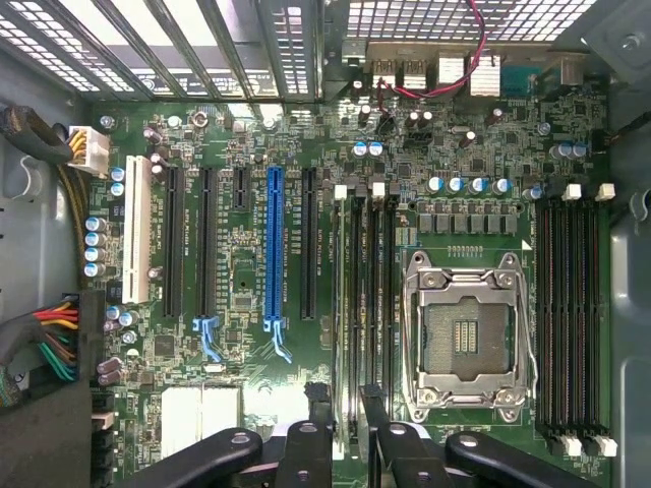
Checking: how far is the point at (17, 236) from the CPU socket at (469, 326), in inches? Answer in JSON. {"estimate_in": 9.9}
How far is it from the ram at (343, 304) over to the point at (269, 449), in inches? Answer in JSON. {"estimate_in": 5.6}
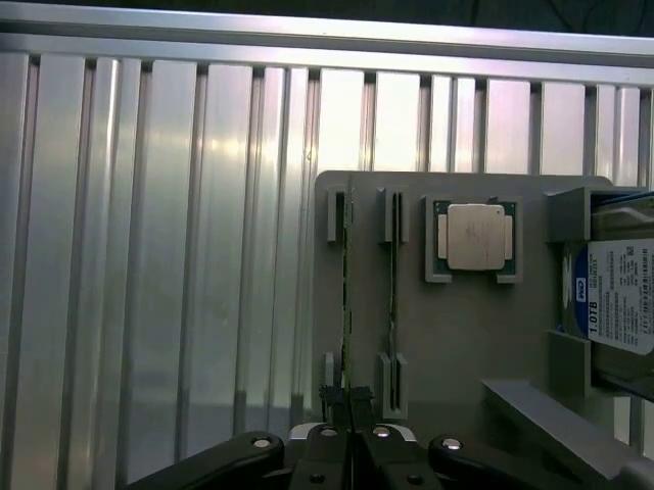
Checking: how far is the point at (169, 311) from the ribbed desk at (154, 255), in inches? Answer in JSON. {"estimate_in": 1.6}
How far is it from the grey holder at (460, 347) over to the hard drive at (617, 306), in inches? Answer in JSON. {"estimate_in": 3.7}
